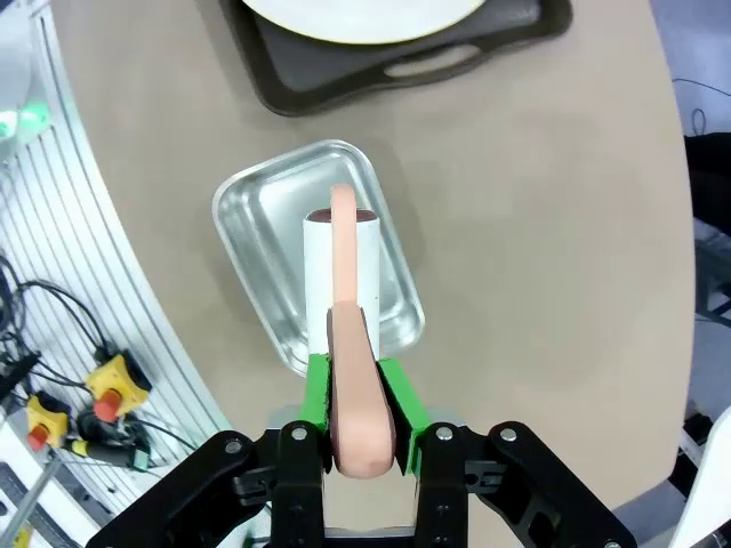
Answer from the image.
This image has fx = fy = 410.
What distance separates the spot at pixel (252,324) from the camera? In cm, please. It's 39.9 centimeters away.
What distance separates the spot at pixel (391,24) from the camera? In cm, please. It's 29.2 centimeters away.
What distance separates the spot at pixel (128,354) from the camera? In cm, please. It's 56.4 centimeters away.
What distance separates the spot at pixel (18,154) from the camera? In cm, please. It's 44.3 centimeters away.
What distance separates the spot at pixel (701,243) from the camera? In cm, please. It's 124.2 centimeters away.
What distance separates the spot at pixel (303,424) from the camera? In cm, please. It's 10.7 centimeters away.
